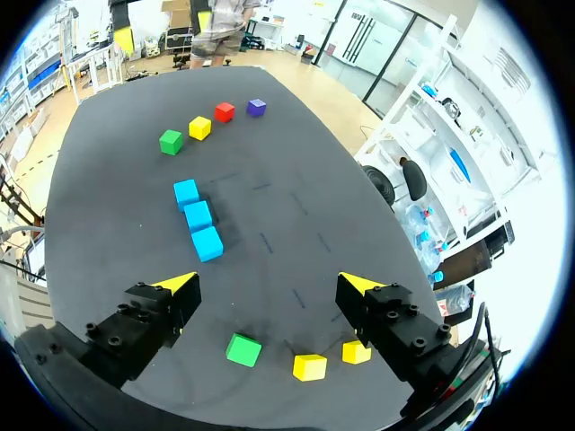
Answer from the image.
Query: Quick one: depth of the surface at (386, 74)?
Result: 206.3 centimeters
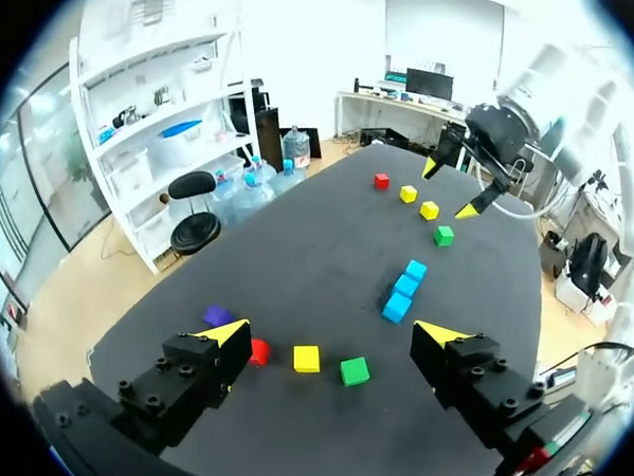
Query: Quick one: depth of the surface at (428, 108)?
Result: 187.7 centimeters
